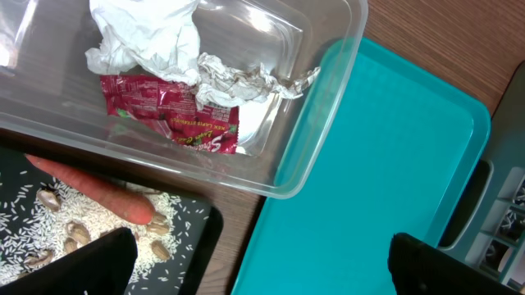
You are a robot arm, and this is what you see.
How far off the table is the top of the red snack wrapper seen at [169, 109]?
Roughly 4.7 cm
